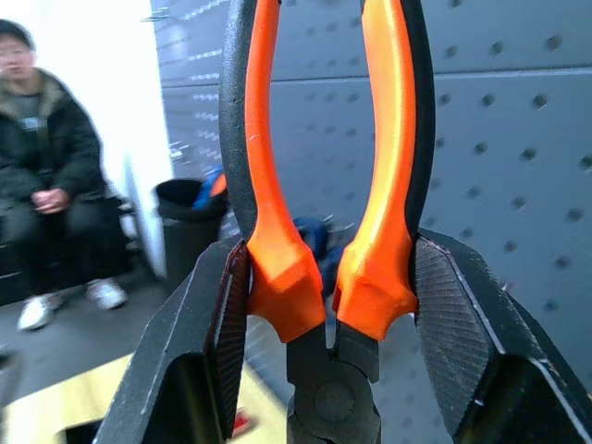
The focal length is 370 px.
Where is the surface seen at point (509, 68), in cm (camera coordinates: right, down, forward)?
(10.3, -7.2, 17.3)

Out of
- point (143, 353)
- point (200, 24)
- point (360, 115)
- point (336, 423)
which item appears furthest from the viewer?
point (200, 24)

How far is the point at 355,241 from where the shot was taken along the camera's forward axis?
0.306 ft

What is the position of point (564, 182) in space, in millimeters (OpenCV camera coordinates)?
(124, -17, 166)

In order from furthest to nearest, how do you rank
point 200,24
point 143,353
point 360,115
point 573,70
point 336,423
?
point 200,24
point 360,115
point 573,70
point 336,423
point 143,353

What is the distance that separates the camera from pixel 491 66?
178 mm

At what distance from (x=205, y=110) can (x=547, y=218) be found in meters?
0.408

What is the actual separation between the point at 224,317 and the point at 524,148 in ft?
0.566

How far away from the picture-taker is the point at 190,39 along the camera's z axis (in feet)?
1.535

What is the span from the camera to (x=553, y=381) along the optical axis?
0.055 m

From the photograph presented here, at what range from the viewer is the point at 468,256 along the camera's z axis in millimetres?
77

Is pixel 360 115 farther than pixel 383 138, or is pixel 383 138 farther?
pixel 360 115

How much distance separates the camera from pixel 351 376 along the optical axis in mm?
88

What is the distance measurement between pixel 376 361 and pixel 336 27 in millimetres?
239

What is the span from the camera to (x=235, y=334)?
7.7cm

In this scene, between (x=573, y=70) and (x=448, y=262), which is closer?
(x=448, y=262)

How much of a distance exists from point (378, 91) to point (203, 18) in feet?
1.335

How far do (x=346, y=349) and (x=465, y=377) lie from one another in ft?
0.096

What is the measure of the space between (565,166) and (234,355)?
0.558 feet

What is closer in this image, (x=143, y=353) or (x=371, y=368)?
(x=143, y=353)

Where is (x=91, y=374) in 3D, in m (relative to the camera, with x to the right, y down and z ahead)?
(-0.313, 0.241, 0.560)

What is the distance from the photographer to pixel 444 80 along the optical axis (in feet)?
0.654

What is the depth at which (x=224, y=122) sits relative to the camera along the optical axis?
0.293 ft
